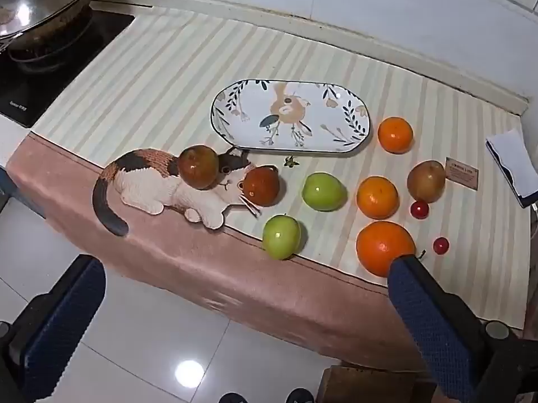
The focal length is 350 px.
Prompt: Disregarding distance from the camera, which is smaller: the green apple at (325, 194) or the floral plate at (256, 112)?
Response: green apple

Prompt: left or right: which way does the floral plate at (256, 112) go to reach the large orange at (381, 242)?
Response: right

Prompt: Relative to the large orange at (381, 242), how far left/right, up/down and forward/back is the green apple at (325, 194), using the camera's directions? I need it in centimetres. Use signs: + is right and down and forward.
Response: -6.4, -5.7, +6.4

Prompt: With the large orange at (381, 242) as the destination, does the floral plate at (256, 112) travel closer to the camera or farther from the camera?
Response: closer

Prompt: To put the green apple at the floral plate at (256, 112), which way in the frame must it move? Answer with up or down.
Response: up

